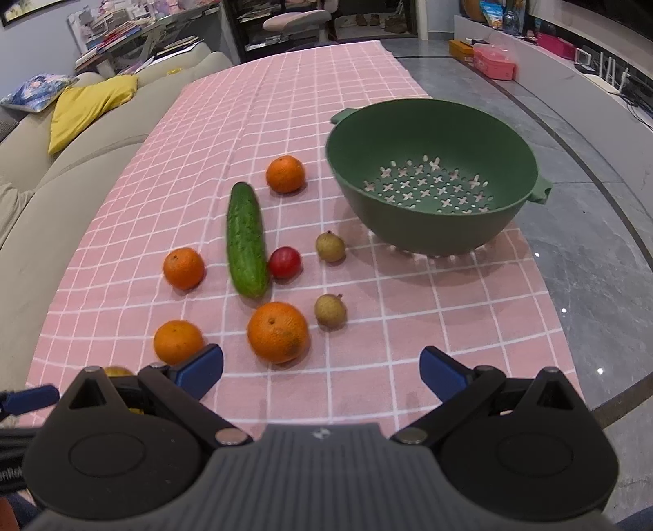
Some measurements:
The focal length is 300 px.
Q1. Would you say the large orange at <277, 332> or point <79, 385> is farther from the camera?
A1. large orange at <277, 332>

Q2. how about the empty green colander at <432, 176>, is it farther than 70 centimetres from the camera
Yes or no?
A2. No

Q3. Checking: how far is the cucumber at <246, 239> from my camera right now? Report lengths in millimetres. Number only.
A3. 275

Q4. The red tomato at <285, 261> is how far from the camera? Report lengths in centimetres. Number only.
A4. 27.1

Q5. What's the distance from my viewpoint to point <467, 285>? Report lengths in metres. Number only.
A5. 0.251

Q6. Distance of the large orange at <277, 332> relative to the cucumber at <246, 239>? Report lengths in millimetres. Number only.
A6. 102

